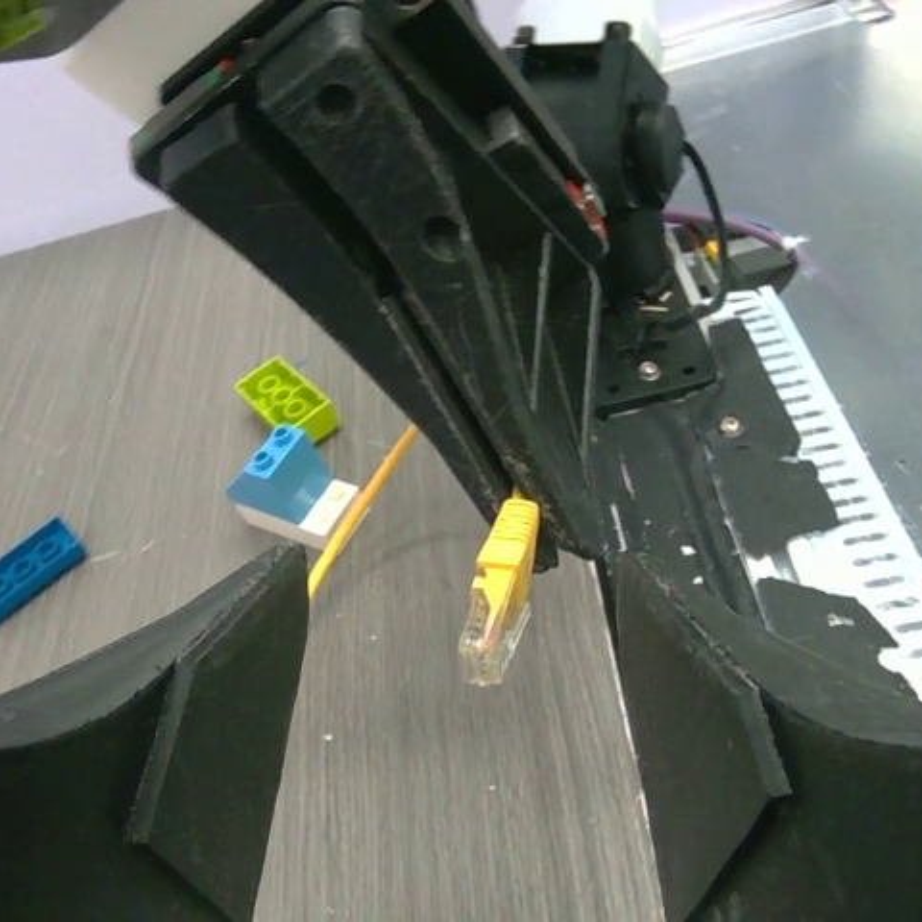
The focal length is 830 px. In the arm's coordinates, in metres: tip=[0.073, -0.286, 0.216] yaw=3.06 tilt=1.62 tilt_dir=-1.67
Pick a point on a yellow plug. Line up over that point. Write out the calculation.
Yellow plug: pixel (500, 594)
Spot straight below the gripper: (479, 605)
Offset right in the picture ≈ 0.004 m
Offset up in the picture ≈ 0.002 m
Picture right, in the arm's axes = (cos(yaw), sin(yaw)) = (cos(3.06), sin(3.06)) = (-0.997, 0.082)
Picture up, in the arm's axes = (-sin(yaw), cos(yaw)) = (-0.082, -0.997)
Move = offset right × picture right + offset up × picture up = 0.004 × (-0.997, 0.082) + 0.002 × (-0.082, -0.997) = (-0.004, -0.002) m
New position = tip + move = (0.073, -0.286) + (-0.004, -0.002) = (0.069, -0.288) m
Distance to move = √((-0.004)² + (-0.002)²) = 0.004 m
Lined up already (within 0.02 m)? 0.004 < 0.02, so yes
